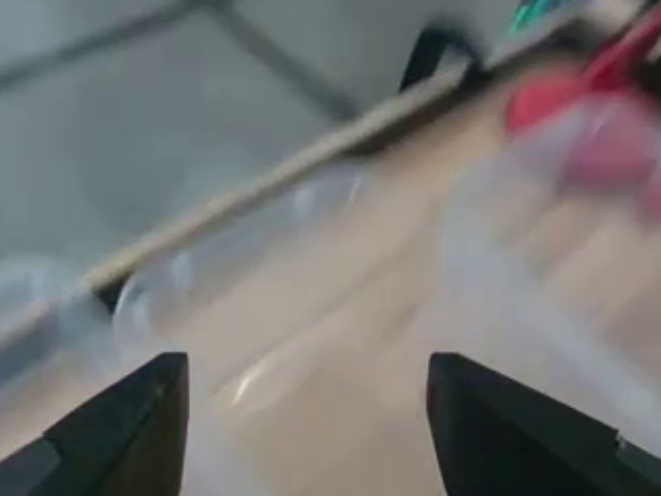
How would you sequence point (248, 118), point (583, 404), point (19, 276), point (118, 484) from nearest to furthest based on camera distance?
point (118, 484) < point (19, 276) < point (583, 404) < point (248, 118)

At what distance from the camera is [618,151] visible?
66.8 centimetres

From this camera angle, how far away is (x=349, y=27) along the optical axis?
7.721ft

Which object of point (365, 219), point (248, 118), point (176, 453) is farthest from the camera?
point (248, 118)

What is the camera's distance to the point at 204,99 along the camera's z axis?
1.999 metres

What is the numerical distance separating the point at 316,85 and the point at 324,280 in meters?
1.687

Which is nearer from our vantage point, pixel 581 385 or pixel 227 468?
pixel 227 468

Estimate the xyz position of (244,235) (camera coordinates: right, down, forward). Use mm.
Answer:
(-72, -10, 545)

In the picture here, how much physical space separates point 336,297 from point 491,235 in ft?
0.524

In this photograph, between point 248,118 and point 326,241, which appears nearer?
point 326,241

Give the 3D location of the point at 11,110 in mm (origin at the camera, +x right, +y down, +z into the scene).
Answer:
(-916, -397, 1836)

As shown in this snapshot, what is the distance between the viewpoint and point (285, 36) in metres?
2.259

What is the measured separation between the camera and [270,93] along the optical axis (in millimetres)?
2068

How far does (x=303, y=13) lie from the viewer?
2361 mm

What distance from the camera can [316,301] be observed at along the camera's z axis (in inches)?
20.49

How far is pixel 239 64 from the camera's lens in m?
2.129

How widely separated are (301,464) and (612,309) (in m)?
0.296

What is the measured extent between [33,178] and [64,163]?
0.305ft

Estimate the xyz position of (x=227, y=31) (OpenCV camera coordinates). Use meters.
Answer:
(-0.347, -0.721, 2.224)

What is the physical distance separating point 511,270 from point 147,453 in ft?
1.736

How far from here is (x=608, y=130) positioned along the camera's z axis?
684mm

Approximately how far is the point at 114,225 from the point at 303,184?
1.193 m
